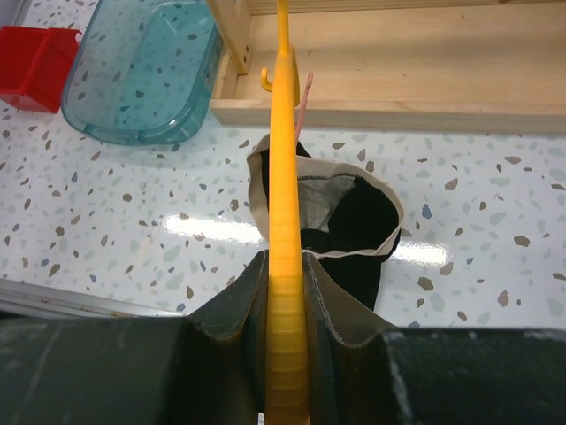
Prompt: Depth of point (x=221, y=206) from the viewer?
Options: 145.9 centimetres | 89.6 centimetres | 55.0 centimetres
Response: 55.0 centimetres

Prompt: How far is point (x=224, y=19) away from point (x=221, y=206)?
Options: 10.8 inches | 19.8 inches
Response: 10.8 inches

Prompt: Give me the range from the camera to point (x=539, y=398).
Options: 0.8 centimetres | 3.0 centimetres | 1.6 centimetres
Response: 3.0 centimetres

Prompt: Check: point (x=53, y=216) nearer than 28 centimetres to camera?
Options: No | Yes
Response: No

